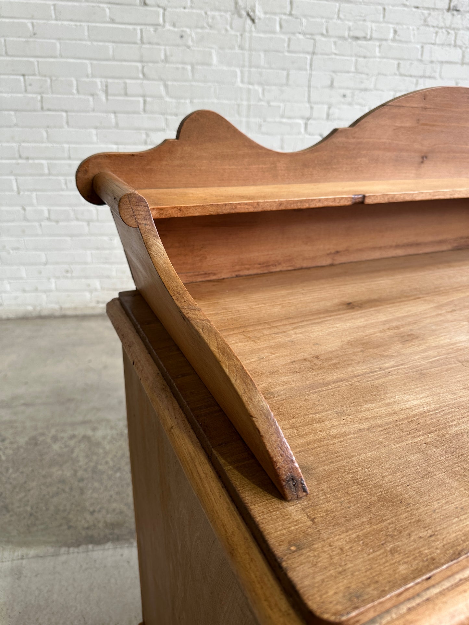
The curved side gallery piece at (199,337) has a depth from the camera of 53 cm.
